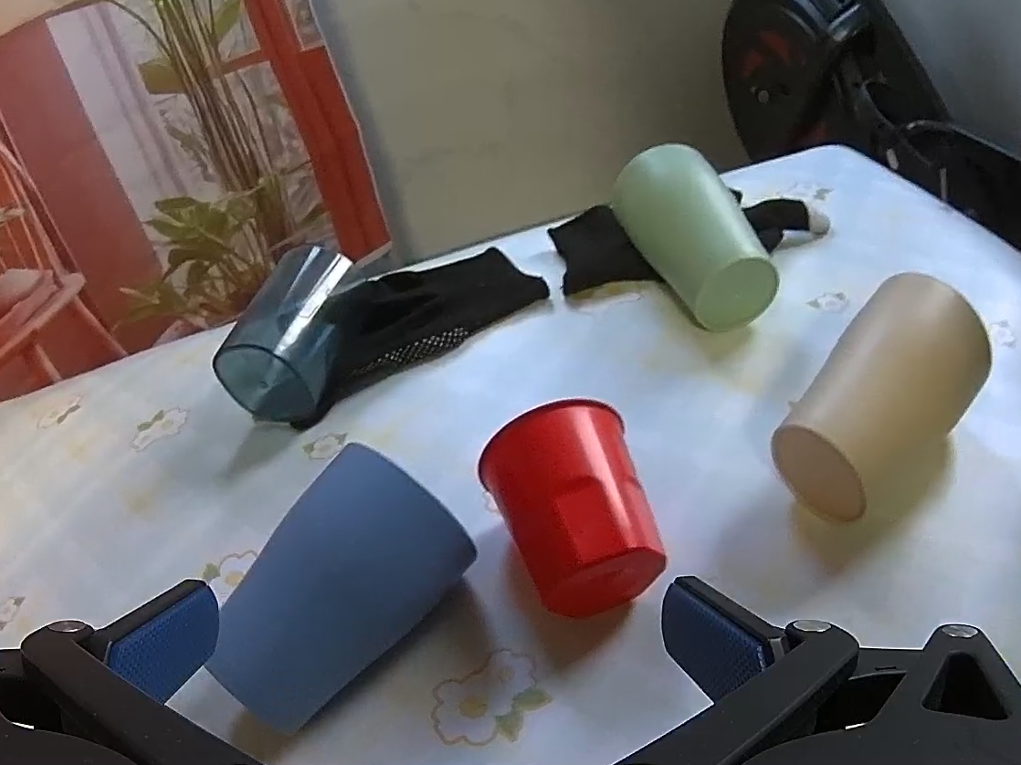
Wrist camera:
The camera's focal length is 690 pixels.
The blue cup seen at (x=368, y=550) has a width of six centimetres.
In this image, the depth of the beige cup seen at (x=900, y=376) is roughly twenty-three centimetres.
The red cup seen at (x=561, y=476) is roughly five centimetres across.
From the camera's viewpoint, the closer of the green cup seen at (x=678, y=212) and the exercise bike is the green cup.
